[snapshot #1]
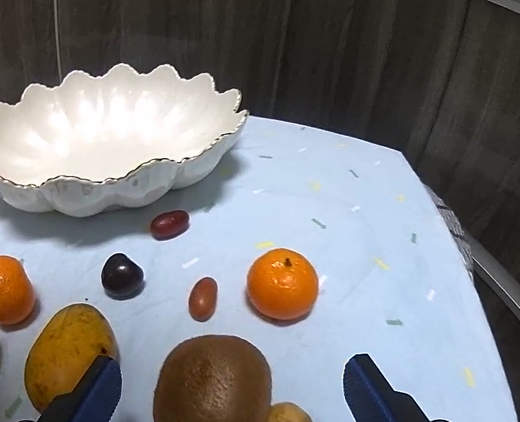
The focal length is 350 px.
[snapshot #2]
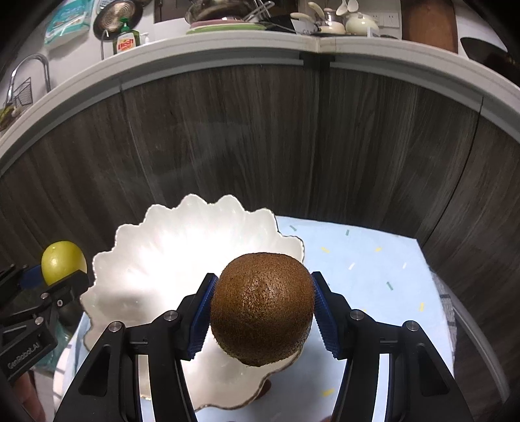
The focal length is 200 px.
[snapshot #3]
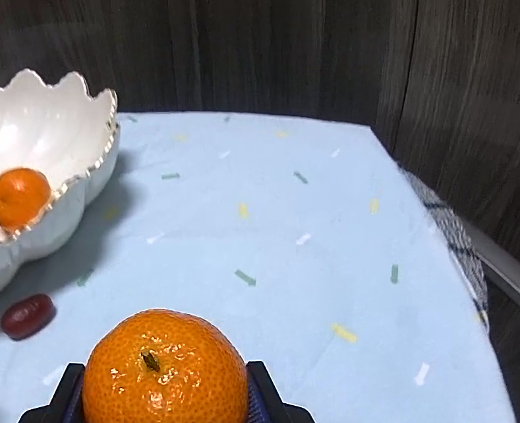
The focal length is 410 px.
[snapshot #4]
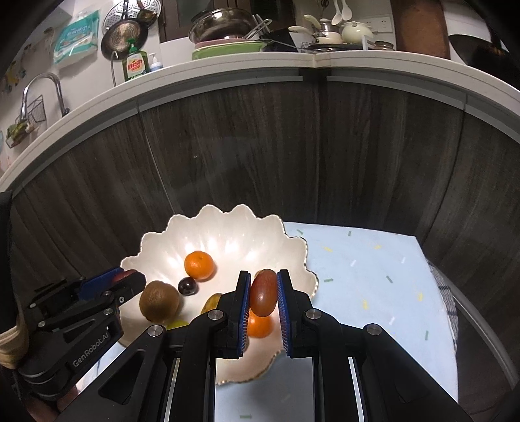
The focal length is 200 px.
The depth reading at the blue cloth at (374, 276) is 272 mm.
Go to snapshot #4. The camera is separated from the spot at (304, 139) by 513 mm.
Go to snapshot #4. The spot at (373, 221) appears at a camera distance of 452 mm.
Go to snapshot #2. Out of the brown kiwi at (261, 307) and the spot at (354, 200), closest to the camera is the brown kiwi at (261, 307).
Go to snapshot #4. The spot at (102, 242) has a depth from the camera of 410 mm.
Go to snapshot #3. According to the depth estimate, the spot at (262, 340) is 203 mm from the camera.
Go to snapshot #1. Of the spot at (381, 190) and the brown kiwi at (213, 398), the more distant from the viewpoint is the spot at (381, 190).
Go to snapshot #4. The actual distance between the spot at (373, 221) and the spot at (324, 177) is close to 209 mm.
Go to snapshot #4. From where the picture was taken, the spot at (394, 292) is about 241 mm away.
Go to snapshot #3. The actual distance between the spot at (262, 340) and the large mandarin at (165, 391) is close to 123 mm.
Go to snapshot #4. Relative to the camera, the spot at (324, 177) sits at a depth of 585 mm.
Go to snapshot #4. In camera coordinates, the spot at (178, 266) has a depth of 318 mm.
